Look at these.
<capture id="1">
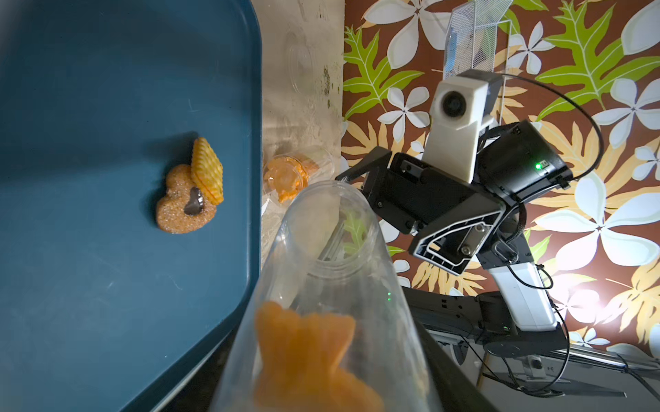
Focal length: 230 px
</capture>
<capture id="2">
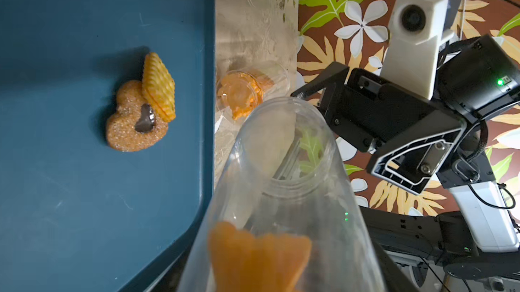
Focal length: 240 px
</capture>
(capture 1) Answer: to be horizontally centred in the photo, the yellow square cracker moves right.
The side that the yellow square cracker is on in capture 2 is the left.
